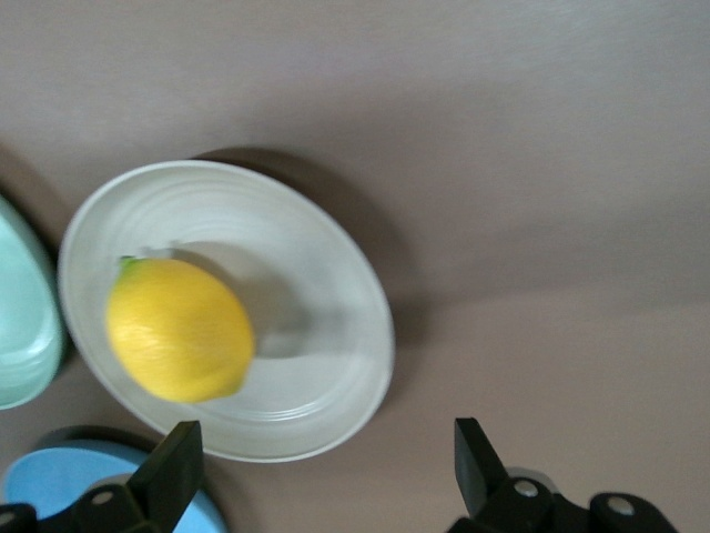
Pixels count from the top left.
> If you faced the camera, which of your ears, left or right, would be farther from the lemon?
left
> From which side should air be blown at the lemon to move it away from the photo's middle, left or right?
right
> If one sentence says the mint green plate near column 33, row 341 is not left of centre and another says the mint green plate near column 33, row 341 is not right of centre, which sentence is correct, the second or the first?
the second
